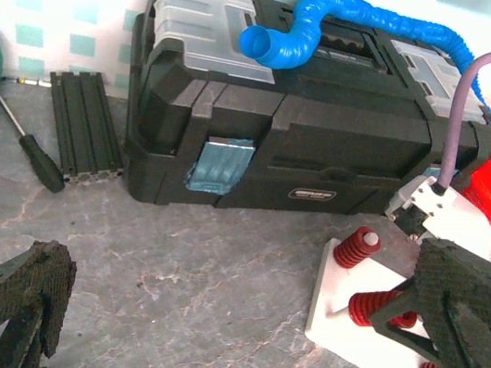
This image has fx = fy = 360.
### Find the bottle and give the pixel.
I can't find the bottle in this picture.

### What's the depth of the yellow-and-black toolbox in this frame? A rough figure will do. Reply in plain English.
I don't see a yellow-and-black toolbox.

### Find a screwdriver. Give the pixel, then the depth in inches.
column 32, row 150, 15in

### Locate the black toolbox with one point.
column 315, row 136

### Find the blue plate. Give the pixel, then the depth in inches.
I don't see the blue plate anywhere in the frame.

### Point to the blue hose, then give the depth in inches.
column 315, row 16, 14in

